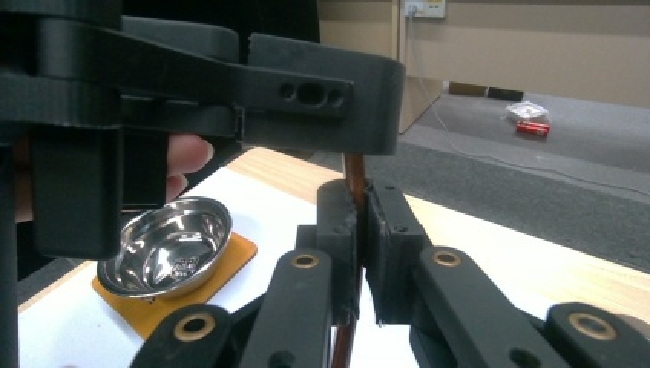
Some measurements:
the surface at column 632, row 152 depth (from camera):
5.0 ft
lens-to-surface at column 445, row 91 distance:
7.2 ft
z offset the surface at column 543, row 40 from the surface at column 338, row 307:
3.8 ft
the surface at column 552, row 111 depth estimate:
6.2 ft
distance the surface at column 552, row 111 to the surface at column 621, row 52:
2.7 ft
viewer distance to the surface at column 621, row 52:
3.7 ft
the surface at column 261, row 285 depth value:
1.1 ft
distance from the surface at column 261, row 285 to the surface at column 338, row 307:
0.9 ft
